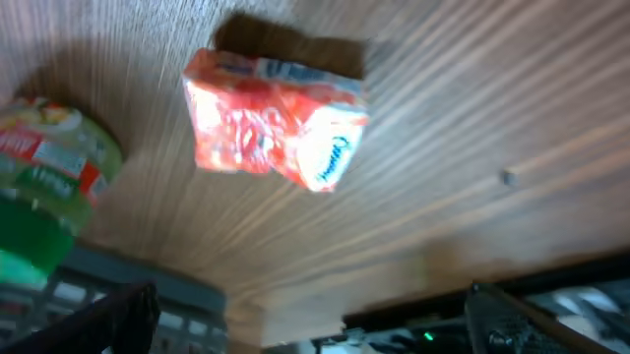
How much left-right adjustment before the fingers are lined up with the green lid near 35,240? Measure in cm.
13.0 cm left or so.
Along the approach direction, how far is the green lid near 35,240 past the fingertips? Measure in cm.
5.0 cm or so.
